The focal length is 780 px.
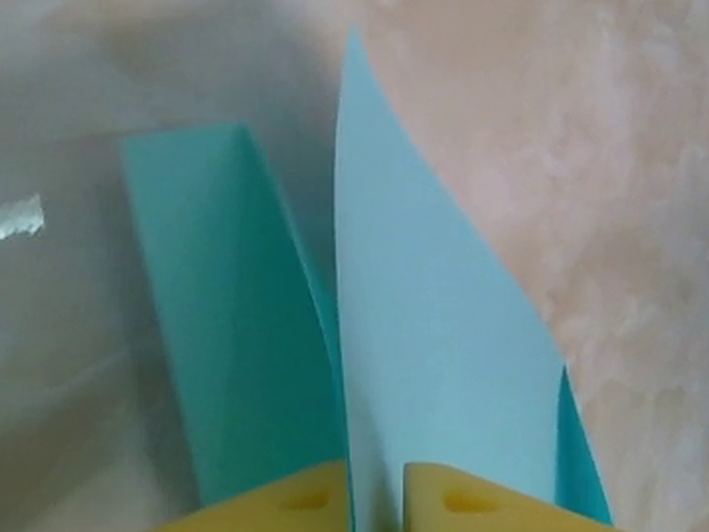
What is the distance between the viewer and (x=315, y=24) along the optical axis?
0.13 metres

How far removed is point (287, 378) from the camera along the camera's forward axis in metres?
0.13

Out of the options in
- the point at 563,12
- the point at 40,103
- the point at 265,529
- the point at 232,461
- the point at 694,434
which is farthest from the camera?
the point at 694,434

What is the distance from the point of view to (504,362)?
6.35 inches

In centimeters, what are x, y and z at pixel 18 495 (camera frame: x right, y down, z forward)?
(-4.1, 2.8, 9.9)

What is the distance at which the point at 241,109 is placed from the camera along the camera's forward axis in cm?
11.7

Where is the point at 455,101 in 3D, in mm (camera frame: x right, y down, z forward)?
(20, -33, 152)

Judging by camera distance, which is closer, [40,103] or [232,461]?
[40,103]

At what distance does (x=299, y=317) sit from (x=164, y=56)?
0.05m

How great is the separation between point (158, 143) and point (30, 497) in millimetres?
48

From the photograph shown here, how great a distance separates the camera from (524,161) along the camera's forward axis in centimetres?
16.8

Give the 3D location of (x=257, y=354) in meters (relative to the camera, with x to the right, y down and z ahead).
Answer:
(-0.015, 0.014, 0.122)

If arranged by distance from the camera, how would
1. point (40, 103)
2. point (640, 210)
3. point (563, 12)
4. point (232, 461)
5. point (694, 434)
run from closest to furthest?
point (40, 103), point (232, 461), point (563, 12), point (640, 210), point (694, 434)

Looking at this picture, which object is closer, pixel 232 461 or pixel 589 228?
pixel 232 461

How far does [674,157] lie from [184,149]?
160 millimetres

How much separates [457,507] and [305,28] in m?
0.08

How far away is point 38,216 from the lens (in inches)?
3.85

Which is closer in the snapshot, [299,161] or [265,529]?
[265,529]

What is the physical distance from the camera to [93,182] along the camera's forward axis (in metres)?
0.10

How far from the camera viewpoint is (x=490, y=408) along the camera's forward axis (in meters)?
0.15

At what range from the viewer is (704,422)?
0.24m
